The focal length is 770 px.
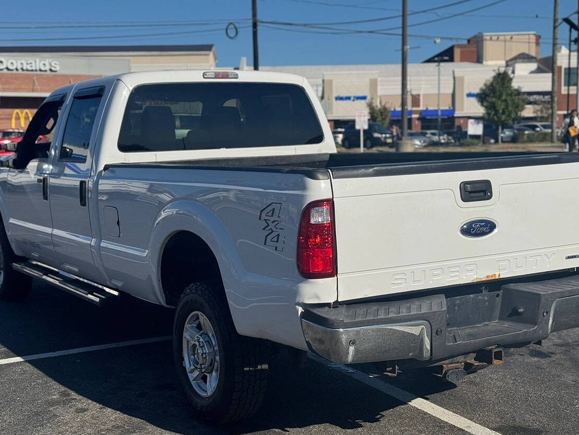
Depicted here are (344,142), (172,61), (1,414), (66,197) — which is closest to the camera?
(1,414)

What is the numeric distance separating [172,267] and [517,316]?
2.22m

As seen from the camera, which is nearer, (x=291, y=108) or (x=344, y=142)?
(x=291, y=108)

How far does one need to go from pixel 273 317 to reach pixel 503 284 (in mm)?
1300

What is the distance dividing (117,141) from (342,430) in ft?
8.95

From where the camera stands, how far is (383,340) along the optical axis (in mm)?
3707

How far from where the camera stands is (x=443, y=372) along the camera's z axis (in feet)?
13.8

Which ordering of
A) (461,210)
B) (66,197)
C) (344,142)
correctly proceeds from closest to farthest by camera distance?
(461,210)
(66,197)
(344,142)

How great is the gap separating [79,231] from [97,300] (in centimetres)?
63

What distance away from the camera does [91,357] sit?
597 centimetres

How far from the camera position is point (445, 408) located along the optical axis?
4.73 metres

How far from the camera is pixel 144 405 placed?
486 cm

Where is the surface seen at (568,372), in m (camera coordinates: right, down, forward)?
(1.95, 1.08, 5.40)

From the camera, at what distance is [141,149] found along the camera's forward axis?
5858 millimetres

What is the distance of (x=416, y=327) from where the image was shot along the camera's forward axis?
3.77 meters

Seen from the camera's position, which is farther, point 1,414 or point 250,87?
point 250,87

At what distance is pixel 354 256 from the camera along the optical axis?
3.74 metres

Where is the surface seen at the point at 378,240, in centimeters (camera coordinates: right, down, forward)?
(44, 11, 379)

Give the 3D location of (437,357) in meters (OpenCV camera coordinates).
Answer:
(0.74, 0.70, 3.85)

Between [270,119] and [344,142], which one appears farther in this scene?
[344,142]

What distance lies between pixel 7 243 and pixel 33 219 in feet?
3.18

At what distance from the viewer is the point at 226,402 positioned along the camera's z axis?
4.28 meters

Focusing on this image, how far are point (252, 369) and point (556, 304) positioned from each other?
1687mm
